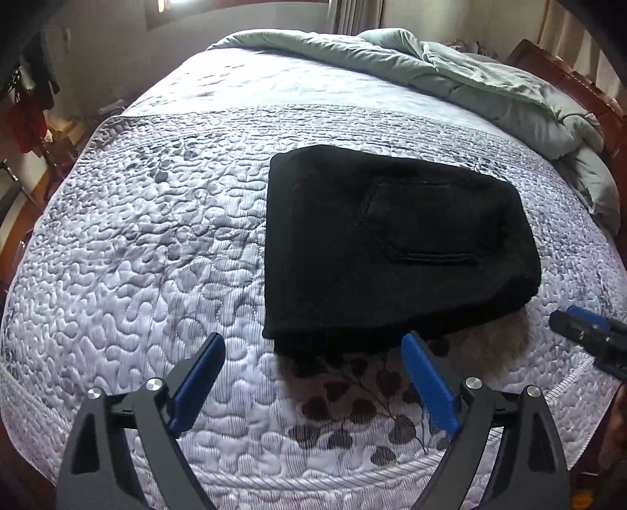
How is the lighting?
The bed is fairly well lit, while the edges and corners of the room are darker.
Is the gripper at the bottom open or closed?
The gripper is open, with its blue-padded fingers spread apart.
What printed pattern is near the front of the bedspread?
It has a print of dark leaves on thin stems.
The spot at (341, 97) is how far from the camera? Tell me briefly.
Roughly 0.493 meters.
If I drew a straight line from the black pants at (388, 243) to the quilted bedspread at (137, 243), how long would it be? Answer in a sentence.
That's roughly 0.262 meters.
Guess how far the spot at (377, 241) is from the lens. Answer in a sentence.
I'd estimate 0.193 meters.
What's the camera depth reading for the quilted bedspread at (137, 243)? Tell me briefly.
Estimated at 0.218 meters.
